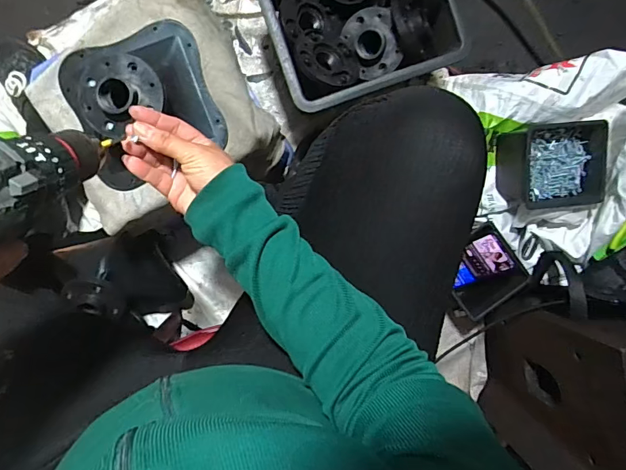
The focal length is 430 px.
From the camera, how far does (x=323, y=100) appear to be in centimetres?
56.7

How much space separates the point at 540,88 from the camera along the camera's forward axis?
703 mm

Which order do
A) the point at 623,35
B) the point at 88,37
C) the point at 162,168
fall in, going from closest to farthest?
the point at 162,168, the point at 88,37, the point at 623,35

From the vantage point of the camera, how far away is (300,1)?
1.950 feet

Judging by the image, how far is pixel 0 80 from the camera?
2.484 feet

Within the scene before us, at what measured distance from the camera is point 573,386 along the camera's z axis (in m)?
0.662

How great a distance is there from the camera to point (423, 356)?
0.372 m

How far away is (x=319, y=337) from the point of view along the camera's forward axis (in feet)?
1.185

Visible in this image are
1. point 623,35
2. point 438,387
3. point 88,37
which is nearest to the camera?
point 438,387

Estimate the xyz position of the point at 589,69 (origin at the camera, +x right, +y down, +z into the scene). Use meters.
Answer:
(0.458, -0.274, 0.691)

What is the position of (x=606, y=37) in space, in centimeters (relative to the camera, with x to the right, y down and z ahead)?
(54.5, -36.6, 77.2)

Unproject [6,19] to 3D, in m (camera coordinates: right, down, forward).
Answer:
(-0.568, -0.398, 0.788)

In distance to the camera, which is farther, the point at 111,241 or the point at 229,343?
the point at 111,241

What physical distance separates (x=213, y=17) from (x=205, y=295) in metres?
0.491

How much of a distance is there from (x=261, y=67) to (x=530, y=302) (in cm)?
67.4

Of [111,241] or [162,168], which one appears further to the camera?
[111,241]

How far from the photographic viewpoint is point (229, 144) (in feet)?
1.849

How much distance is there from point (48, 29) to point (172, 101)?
15.40 inches

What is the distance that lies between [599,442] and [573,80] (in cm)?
57.2

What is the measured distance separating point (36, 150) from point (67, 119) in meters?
0.343

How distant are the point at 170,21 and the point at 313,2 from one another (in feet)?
0.669

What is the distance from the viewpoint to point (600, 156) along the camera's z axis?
66.0 centimetres

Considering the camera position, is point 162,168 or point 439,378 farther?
point 162,168
